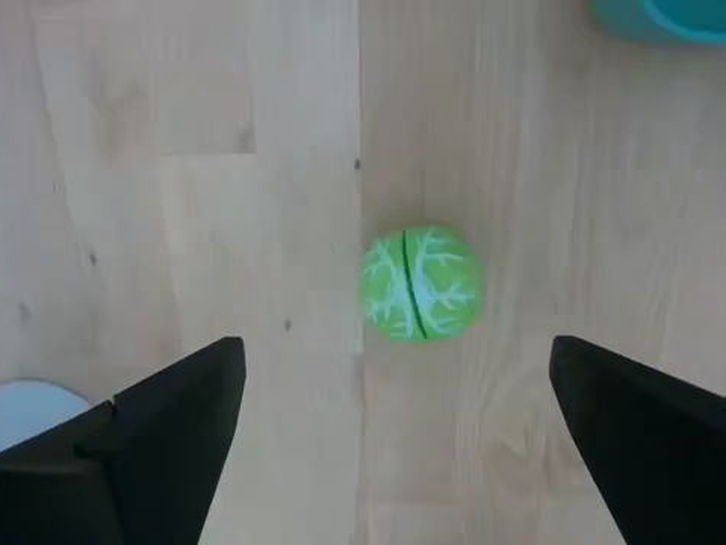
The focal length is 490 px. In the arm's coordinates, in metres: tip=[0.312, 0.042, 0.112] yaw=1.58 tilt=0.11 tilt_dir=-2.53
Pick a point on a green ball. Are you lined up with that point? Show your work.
Green ball: at (419, 267)
Going straight down, the gripper lands at: (398, 272)
Offset right in the image ≈ 0.008 m
Offset up in the image ≈ 0.002 m
Image right, in the arm's axes = (cos(yaw), sin(yaw)) = (cos(1.58), sin(1.58)) = (-0.009, 1.000)
Image up, in the arm's axes = (-sin(yaw), cos(yaw)) = (-1.000, -0.009)
Move = offset right × image right + offset up × image up = 0.008 × (-0.009, 1.000) + 0.002 × (-1.000, -0.009) = (-0.002, 0.008) m
New position = tip + move = (0.312, 0.042) + (-0.002, 0.008) = (0.310, 0.050) m
Distance to move = √((-0.002)² + 0.008²) = 0.008 m
Lined up (within 0.02 m)? 0.008 < 0.02, so yes
